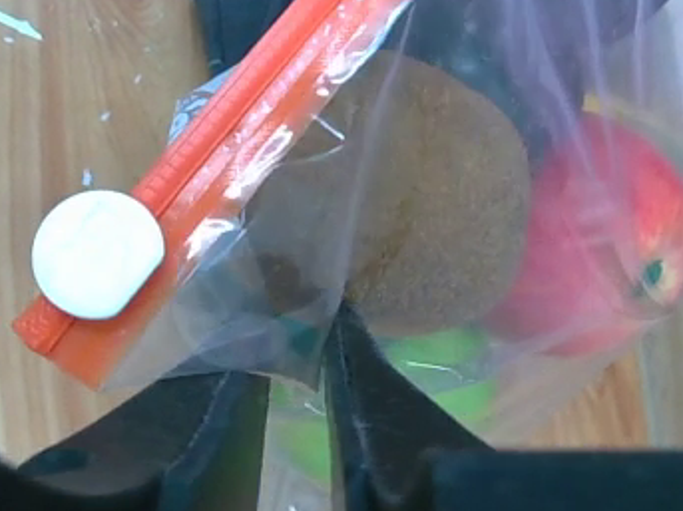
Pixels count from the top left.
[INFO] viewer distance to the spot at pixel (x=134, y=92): 0.306 m.
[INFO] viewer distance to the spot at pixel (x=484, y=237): 0.153 m.
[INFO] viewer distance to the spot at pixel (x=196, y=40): 0.321 m.
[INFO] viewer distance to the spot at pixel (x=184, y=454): 0.078 m.
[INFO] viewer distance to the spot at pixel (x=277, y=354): 0.120 m.
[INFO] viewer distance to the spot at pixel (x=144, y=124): 0.306 m.
